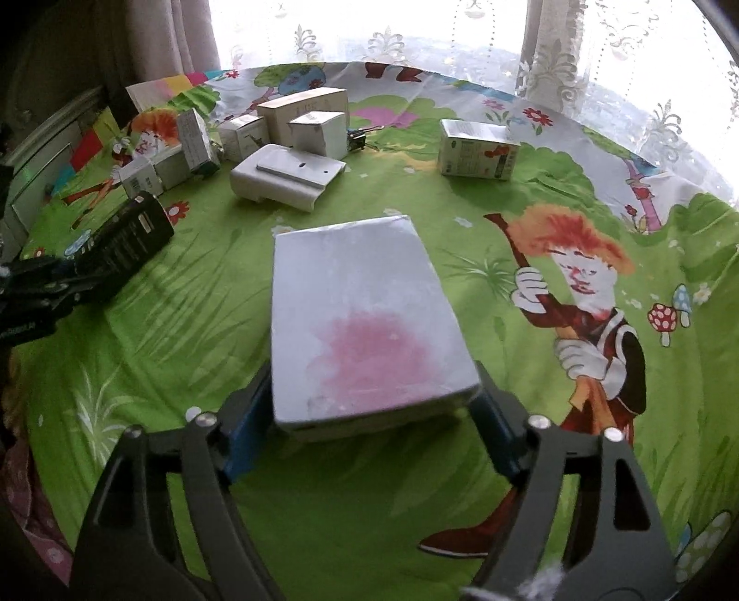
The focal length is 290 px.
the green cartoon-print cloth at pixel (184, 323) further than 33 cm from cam No
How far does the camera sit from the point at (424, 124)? Approx. 29.2 cm
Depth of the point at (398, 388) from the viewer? Approx. 8.2 cm
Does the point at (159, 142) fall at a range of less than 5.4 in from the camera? No
